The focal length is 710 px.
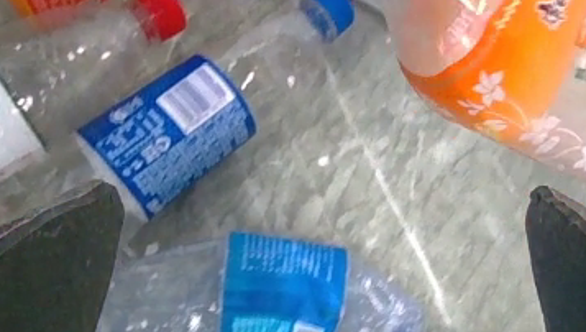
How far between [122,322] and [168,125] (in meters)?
0.105

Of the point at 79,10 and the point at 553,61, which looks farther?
the point at 79,10

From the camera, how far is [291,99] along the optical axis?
0.441 metres

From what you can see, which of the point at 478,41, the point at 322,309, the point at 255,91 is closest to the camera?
the point at 478,41

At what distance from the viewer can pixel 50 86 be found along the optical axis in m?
0.377

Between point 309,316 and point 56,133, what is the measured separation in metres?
0.160

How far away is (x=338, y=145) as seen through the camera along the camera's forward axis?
436mm

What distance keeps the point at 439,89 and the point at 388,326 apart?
18.6cm

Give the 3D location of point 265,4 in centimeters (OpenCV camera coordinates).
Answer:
(-1.8, -10.6, 46.0)

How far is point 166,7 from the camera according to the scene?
1.317 feet

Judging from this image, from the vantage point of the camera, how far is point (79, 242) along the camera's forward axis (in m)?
0.133

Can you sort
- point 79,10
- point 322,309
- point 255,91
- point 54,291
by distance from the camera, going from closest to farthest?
point 54,291
point 322,309
point 79,10
point 255,91

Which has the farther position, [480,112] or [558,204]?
[480,112]

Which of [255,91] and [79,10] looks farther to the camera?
[255,91]

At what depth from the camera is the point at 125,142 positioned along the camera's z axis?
1.183ft

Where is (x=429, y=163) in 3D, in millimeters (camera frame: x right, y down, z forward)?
(86, -2, 442)

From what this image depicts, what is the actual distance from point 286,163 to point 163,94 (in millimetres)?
92

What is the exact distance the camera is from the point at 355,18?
0.465m

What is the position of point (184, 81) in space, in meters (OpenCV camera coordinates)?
(-0.056, -0.045, 0.375)

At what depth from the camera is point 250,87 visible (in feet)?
1.426

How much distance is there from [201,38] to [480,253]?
217 millimetres

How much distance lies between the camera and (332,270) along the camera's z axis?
36.6cm

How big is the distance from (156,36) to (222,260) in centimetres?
13.4
